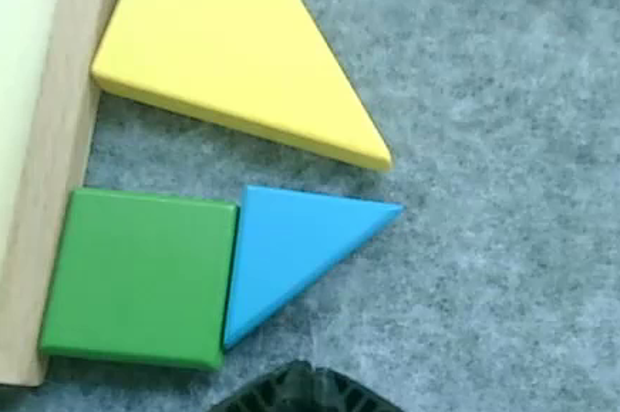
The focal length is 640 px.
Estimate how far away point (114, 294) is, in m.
0.132
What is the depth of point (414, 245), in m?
0.147
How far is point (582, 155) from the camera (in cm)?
15.3
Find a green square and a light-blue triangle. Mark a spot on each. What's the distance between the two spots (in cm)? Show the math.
Green square: pixel (141, 280), depth ≈ 13.3 cm
Light-blue triangle: pixel (289, 249), depth ≈ 13.6 cm
Difference in the image plane ≈ 3.1 cm
Depth difference = 13.6 − 13.3 = 0.3 cm
Total distance = √(difference in the image plane² + depth difference²) = √(3.1² + 0.3²) = 3.1 cm
